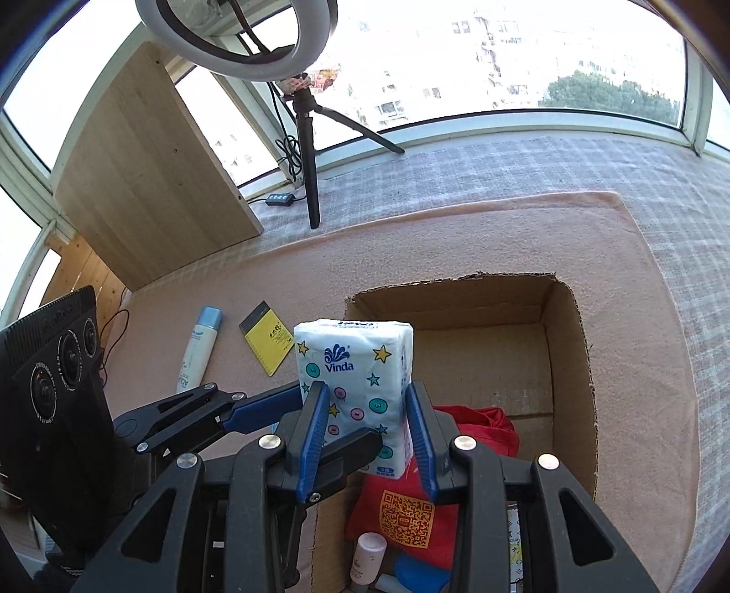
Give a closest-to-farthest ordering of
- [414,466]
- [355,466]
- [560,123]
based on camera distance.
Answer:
[355,466] < [414,466] < [560,123]

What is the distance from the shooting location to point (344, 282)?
0.31 meters

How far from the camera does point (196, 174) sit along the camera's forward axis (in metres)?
0.34

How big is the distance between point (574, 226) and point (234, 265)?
1.575ft

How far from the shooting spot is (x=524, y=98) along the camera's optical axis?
311 mm

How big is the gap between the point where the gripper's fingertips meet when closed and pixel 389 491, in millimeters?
80

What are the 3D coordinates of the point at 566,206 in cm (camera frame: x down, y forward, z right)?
(-12.9, 25.0, 23.5)

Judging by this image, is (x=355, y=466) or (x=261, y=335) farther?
(x=261, y=335)

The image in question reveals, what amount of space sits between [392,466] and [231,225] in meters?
0.44

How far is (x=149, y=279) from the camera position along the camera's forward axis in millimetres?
557

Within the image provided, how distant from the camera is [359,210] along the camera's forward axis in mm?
368

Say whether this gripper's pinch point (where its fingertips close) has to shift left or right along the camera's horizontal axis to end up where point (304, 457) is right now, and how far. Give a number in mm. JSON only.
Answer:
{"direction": "left", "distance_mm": 19}

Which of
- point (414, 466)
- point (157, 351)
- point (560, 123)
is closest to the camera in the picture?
point (414, 466)

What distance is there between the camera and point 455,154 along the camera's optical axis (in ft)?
1.18

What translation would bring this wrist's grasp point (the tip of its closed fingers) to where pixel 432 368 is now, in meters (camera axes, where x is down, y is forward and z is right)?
(0.007, 0.099, 0.054)

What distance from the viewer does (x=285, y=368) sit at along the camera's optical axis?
290 mm

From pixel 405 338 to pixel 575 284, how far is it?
21.1 cm

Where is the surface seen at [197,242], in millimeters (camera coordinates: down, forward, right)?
(-141, 453, -320)

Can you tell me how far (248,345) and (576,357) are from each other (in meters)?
0.34

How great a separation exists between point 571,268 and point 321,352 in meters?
0.25

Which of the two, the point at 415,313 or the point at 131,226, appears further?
the point at 131,226

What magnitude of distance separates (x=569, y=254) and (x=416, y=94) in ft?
1.15

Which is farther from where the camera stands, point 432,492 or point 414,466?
point 414,466

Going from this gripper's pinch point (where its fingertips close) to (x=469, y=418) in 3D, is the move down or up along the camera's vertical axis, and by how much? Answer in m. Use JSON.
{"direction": "down", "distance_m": 0.033}

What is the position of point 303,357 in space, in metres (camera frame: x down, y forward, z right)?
(0.019, 0.127, -0.029)

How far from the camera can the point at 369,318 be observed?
235mm

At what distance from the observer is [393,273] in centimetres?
29.4
